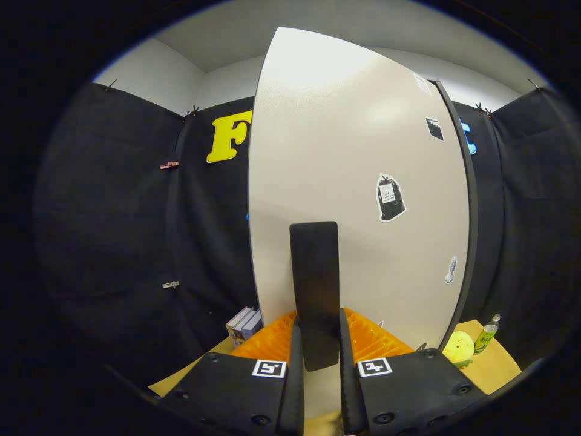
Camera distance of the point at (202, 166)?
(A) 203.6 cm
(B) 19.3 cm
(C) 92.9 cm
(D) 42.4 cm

C

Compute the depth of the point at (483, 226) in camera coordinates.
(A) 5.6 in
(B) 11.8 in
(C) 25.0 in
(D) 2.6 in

C

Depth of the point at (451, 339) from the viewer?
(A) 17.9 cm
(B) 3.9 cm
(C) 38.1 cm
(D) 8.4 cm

C

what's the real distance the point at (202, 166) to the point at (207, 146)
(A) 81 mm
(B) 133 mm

B

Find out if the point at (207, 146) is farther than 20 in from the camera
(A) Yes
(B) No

A

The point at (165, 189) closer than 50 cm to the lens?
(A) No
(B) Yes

A

